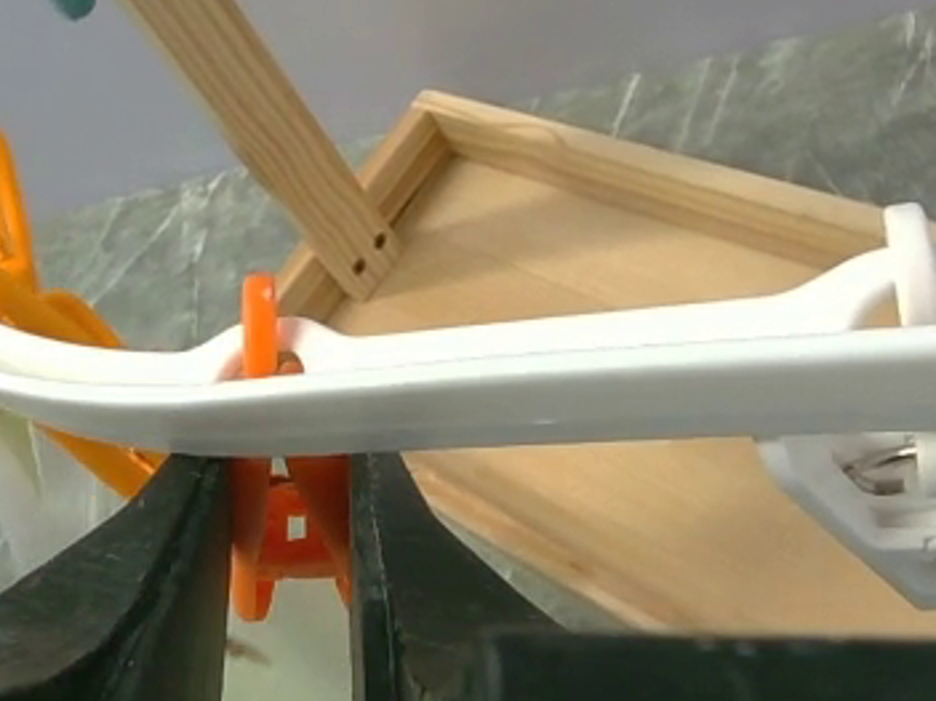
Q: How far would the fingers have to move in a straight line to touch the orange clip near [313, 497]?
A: 3.7 cm
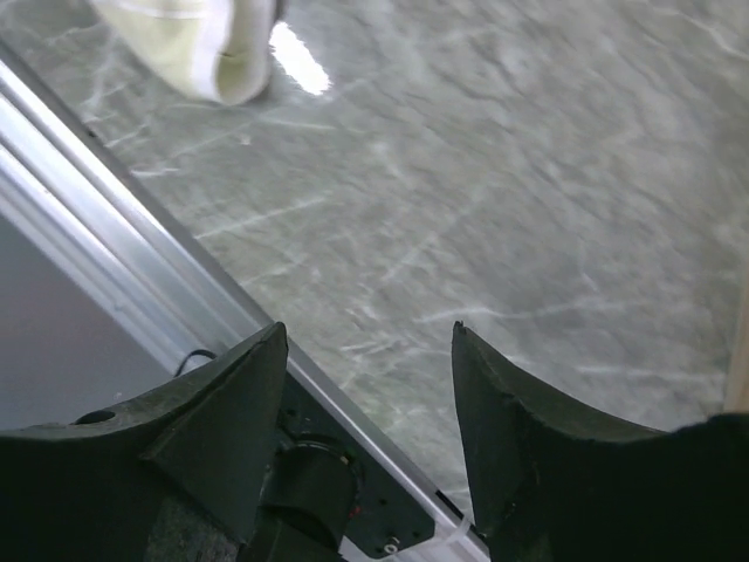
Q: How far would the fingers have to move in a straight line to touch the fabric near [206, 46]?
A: 16.3 cm
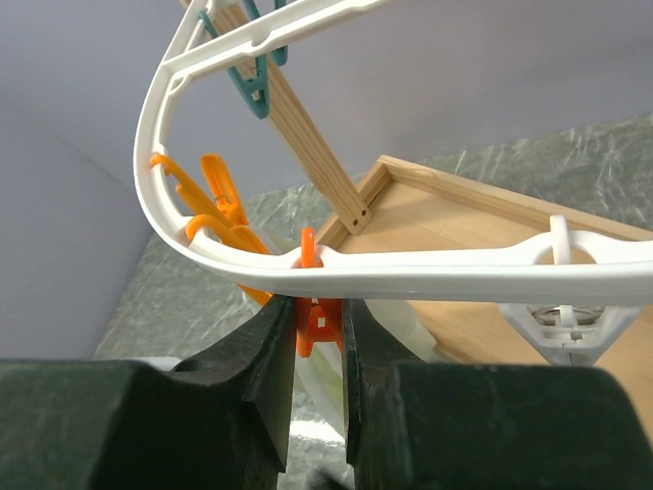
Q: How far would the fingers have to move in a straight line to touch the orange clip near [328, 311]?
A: 3.8 cm
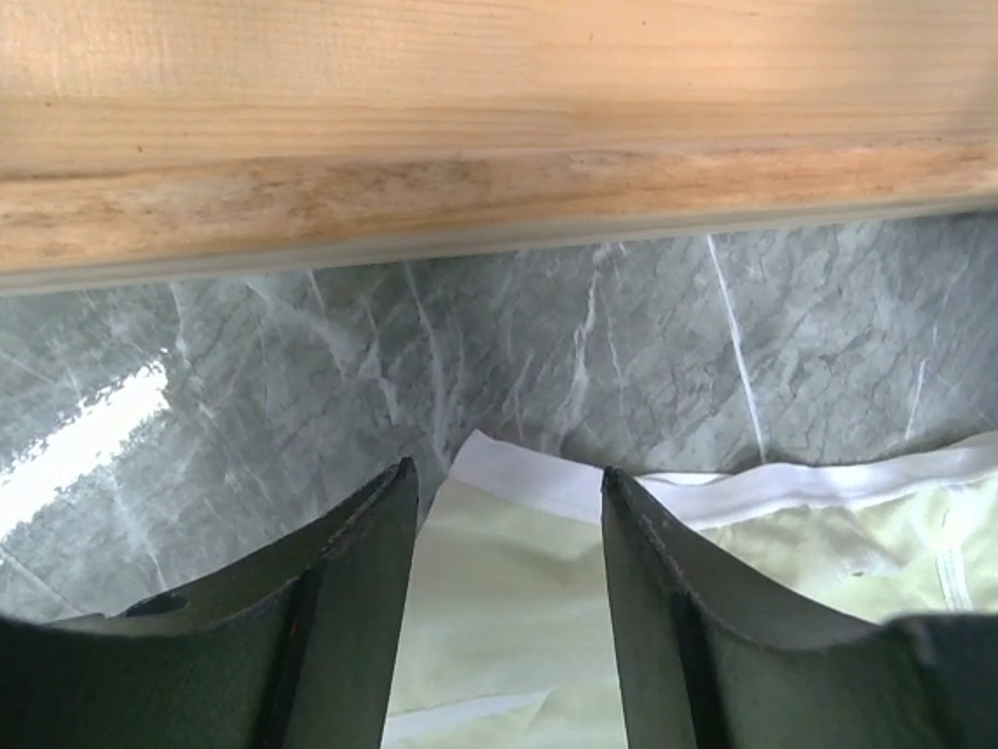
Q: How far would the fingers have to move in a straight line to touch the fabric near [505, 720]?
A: 9.9 cm
